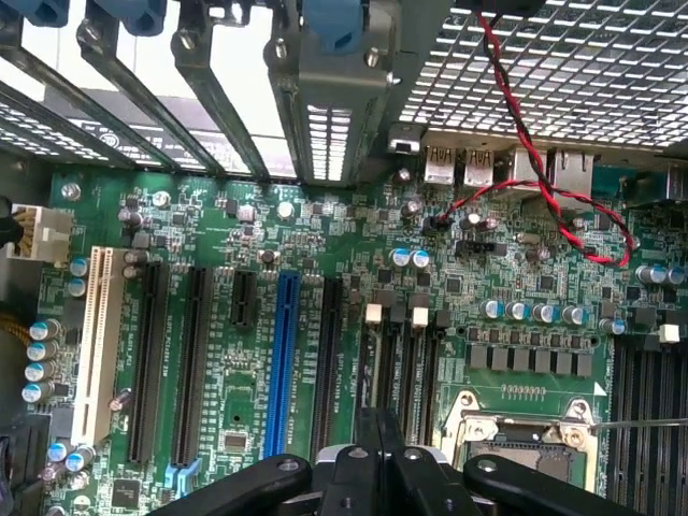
Tell me which of point [552, 412] and point [641, 110] sits nearer to the lens.

Point [641, 110].

Tell me how far into the scene point [419, 258] sits, measured from the camera. A rough figure will do. Don't use digits.

Twenty centimetres.

What's the depth of point [214, 142] in this frame? A rough figure will do. Don't use digits.

Fifteen centimetres.

how far away is point [490, 168] from the camera in this shot
A rough figure will do. Don't use digits.

Nineteen centimetres.

Tell me how far into the scene point [521, 276] sits, measured from the camera. A rough figure will do. Don't use digits.

Twenty-one centimetres.

